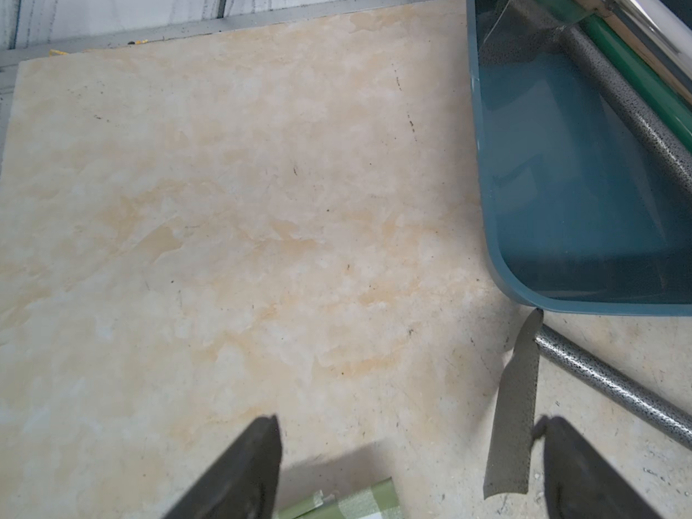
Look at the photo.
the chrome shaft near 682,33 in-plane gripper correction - right by 21.6 centimetres, up by 7.8 centimetres
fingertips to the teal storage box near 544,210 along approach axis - 24.7 centimetres
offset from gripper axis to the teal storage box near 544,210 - right by 13.4 centimetres, down by 6.1 centimetres
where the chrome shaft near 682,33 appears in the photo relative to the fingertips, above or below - above
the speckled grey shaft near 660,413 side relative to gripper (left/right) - right
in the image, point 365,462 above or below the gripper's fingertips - below
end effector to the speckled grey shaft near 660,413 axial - 11.9 centimetres
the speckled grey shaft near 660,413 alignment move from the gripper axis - right by 19.0 centimetres, down by 15.2 centimetres
